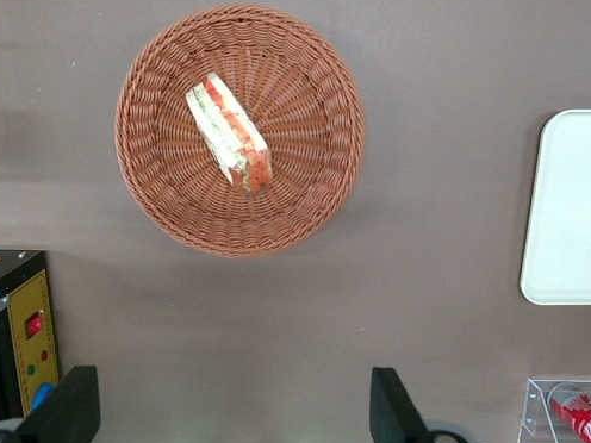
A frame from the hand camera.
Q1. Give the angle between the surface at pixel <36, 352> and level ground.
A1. 88 deg

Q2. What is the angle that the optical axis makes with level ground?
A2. 76 deg

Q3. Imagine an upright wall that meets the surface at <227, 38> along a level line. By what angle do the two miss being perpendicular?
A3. 56 deg

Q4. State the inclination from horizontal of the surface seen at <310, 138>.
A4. 0 deg

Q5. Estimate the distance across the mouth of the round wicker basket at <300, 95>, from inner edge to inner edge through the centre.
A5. 273 mm

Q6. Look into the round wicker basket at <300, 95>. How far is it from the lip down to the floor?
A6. 47 mm

